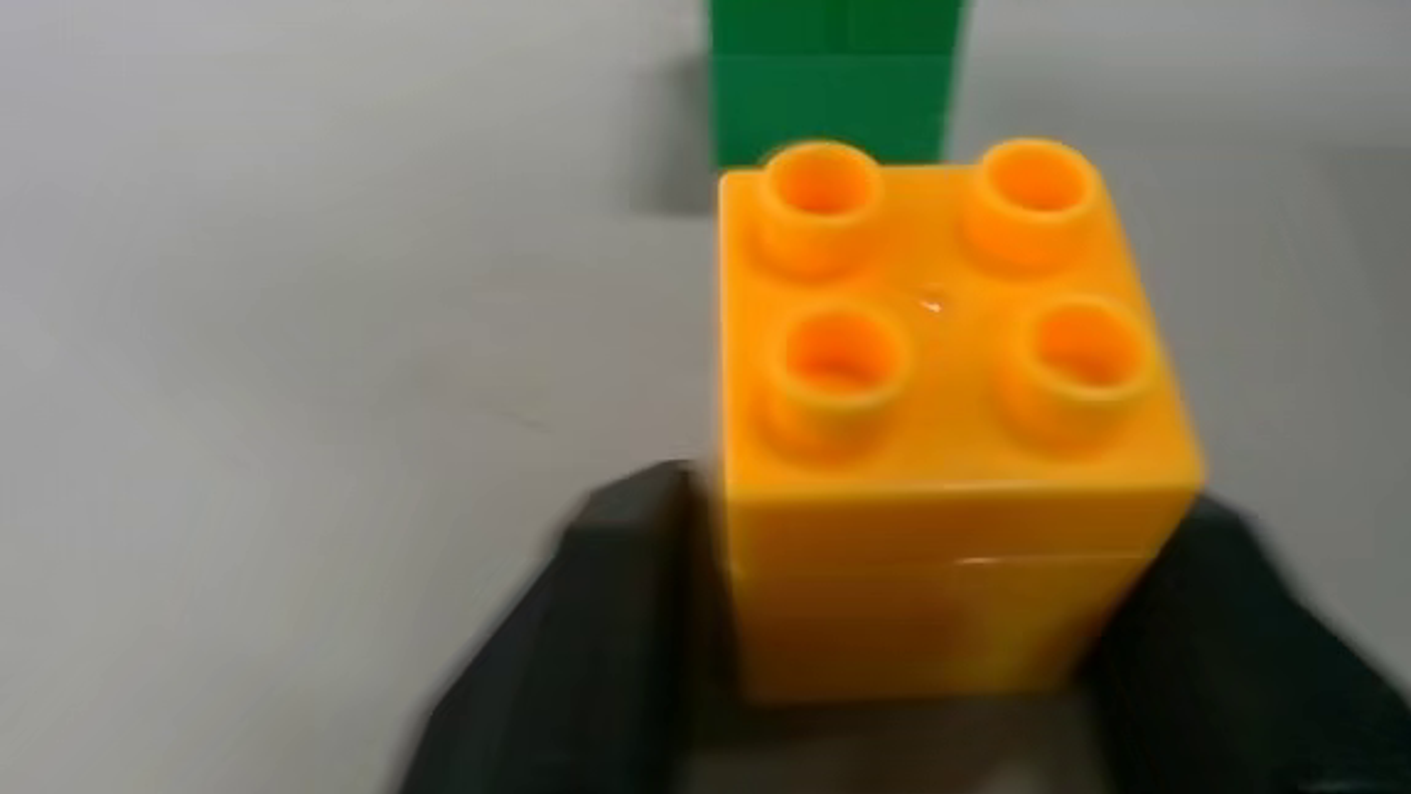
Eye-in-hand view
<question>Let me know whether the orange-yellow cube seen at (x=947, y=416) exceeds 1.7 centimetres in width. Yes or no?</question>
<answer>yes</answer>
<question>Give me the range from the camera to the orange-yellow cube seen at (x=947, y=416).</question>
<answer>2.7 inches</answer>
